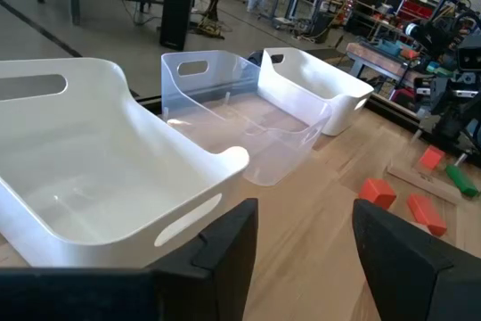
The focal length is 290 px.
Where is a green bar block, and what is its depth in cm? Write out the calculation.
Pixel: (459, 177)
Edges: (446, 166), (475, 195)
Span in the image = sqrt((475 - 446)^2 + (195 - 166)^2) = 41 px
Physical span ≈ 7.5 cm
Distance from the camera = focal length * physical span / span in the image = 290 * 7.5 / 41 = 53.0 cm
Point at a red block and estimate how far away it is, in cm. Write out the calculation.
Pixel: (426, 214)
Edges: (413, 193), (439, 235)
Span in the image = sqrt((439 - 413)^2 + (235 - 193)^2) = 49 px
Physical span ≈ 6.0 cm
Distance from the camera = focal length * physical span / span in the image = 290 * 6.0 / 49 = 35.5 cm
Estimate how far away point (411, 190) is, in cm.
44.1
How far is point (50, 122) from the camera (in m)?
0.263
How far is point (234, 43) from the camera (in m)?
3.743
